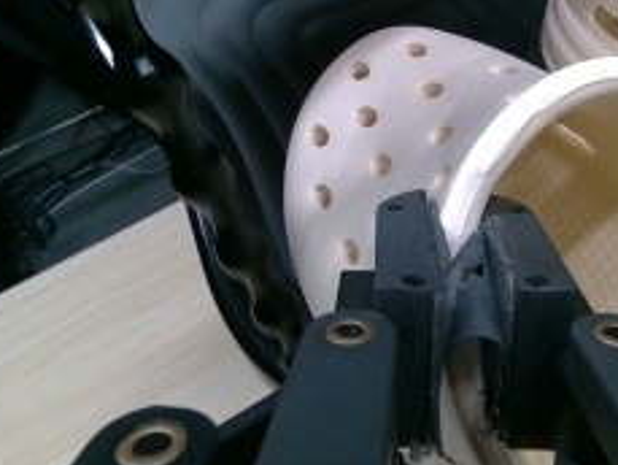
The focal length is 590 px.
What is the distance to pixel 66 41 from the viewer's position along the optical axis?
6.334 ft

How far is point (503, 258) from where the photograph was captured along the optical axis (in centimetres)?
8.6

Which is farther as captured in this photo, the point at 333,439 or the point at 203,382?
the point at 203,382

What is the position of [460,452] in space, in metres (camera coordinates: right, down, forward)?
(0.024, 0.034, 0.090)

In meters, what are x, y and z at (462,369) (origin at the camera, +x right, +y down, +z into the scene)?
(0.023, 0.021, 0.087)

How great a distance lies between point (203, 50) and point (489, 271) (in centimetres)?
26.0

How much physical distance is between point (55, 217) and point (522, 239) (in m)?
2.009

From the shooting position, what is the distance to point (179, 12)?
32.5 centimetres

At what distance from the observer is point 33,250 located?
5.356 ft

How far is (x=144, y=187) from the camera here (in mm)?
1926

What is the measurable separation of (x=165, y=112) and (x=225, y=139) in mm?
149

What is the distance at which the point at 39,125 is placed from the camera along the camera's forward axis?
2.094 metres

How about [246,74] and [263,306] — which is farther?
[246,74]

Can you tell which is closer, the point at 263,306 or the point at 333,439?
the point at 333,439

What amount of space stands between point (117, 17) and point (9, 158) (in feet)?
7.203

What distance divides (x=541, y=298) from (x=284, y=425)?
0.038m

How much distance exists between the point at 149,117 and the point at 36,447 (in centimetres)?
31.7

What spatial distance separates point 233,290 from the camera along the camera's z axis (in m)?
0.241

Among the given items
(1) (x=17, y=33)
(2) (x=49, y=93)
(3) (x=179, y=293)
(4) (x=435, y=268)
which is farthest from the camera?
(2) (x=49, y=93)

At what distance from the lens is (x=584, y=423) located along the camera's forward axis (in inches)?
2.70

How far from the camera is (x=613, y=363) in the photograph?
0.204 feet

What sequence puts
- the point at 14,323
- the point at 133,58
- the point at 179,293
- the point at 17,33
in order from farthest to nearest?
the point at 17,33, the point at 14,323, the point at 179,293, the point at 133,58

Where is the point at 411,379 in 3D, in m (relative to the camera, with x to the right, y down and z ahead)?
(0.015, 0.021, 0.082)
